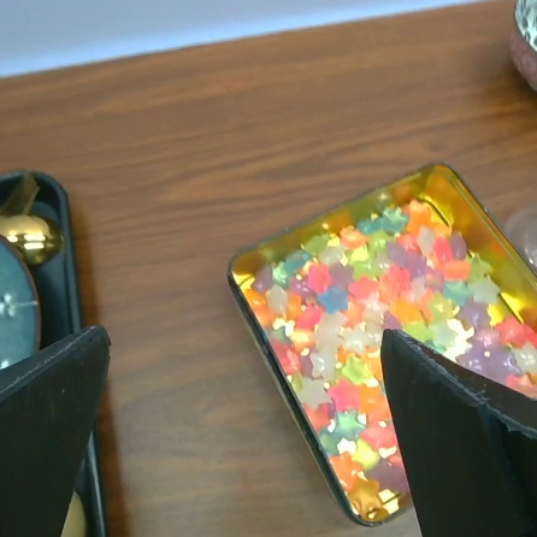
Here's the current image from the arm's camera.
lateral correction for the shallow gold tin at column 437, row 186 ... Right
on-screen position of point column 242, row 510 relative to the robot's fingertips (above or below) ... Below
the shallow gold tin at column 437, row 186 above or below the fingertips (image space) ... Above
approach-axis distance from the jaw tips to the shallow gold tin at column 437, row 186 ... 18.2 centimetres
